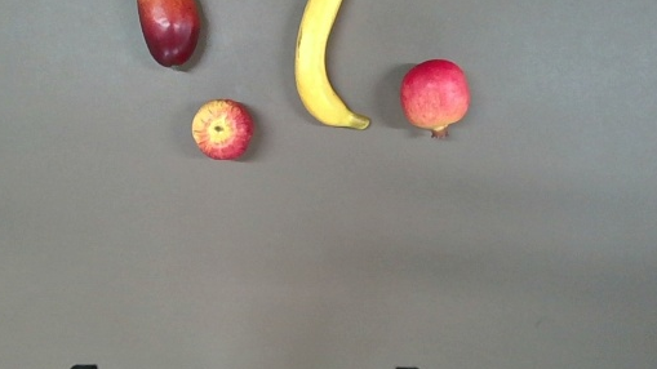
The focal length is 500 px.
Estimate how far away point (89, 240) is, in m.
0.68
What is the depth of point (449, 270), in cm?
65.3
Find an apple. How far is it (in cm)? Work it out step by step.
Pixel: (221, 128)
Edges: (191, 129), (253, 129)
Apparent size = 253 - 191 = 62 px
Real size ≈ 7.1 cm
Depth = focal length * real size / apparent size = 500 * 7.1 / 62 = 57.3 cm
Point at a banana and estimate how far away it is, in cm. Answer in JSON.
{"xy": [323, 49], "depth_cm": 57.6}
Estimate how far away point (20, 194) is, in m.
0.67
